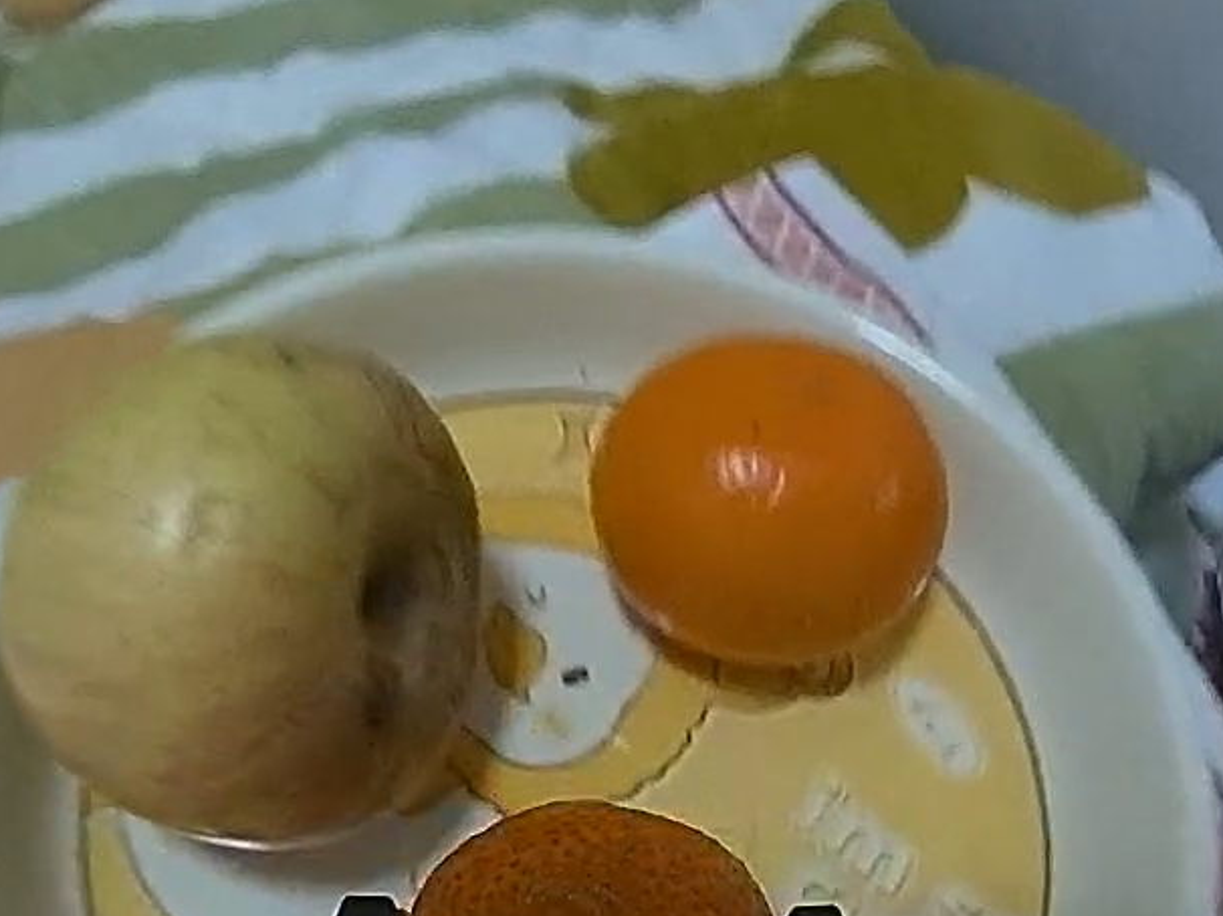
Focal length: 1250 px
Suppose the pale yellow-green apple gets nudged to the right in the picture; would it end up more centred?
yes
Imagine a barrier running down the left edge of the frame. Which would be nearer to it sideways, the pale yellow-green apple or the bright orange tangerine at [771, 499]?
the pale yellow-green apple
